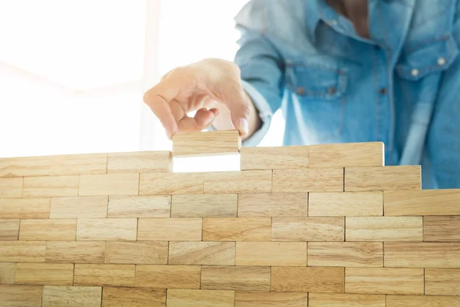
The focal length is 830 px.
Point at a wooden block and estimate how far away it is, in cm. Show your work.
Position in the image: (384, 281)
Edges: (345, 280), (422, 281)
Apparent span = sqrt((422 - 345)^2 + (281 - 280)^2) = 77 px
True span: about 7.3 cm
Depth = focal length * true span / apparent span = 830 * 7.3 / 77 = 78.7 cm
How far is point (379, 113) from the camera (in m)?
1.04
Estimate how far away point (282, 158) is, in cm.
83.7
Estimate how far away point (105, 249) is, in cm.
87.4
